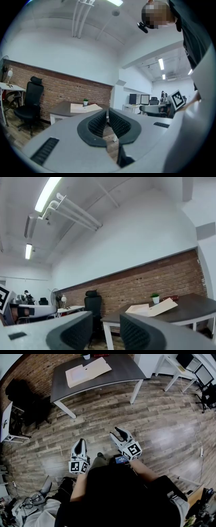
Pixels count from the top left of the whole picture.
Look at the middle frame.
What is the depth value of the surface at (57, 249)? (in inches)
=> 122.7
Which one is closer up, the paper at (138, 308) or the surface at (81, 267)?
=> paper at (138, 308)
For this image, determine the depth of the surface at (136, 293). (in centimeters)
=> 136.9
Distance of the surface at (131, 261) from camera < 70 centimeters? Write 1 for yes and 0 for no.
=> 0
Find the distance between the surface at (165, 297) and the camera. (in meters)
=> 1.011
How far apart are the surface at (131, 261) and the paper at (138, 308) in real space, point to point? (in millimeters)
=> 823
